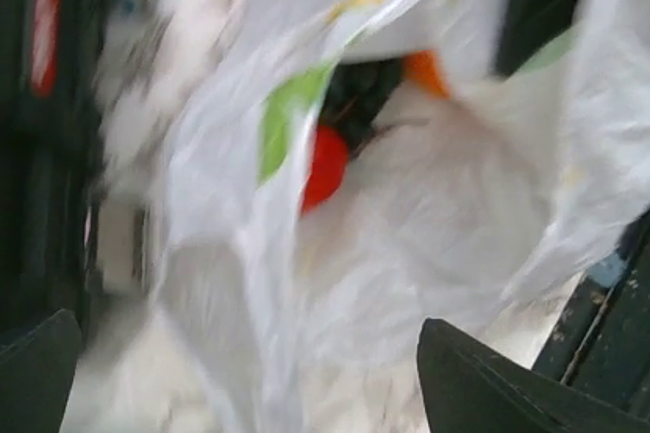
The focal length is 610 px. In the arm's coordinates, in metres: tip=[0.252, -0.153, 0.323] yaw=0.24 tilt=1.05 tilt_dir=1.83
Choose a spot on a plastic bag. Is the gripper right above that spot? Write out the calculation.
Plastic bag: at (572, 141)
Going straight down, the gripper lands at: (255, 344)
Offset right in the image ≈ 0.137 m
Offset up in the image ≈ 0.089 m
Image right, in the arm's axes = (cos(yaw), sin(yaw)) = (cos(0.24), sin(0.24)) = (0.971, 0.238)
Image up, in the arm's axes = (-sin(yaw), cos(yaw)) = (-0.238, 0.971)
Move = offset right · image right + offset up · image up = 0.137 · (0.971, 0.238) + 0.089 · (-0.238, 0.971) = (0.112, 0.119) m
Target = tip + move = (0.252, -0.153) + (0.112, 0.119) = (0.364, -0.034) m
Length of the move = √(0.112² + 0.119²) = 0.163 m
Lined up (within 0.02 m)? 0.163 ≥ 0.02, so no
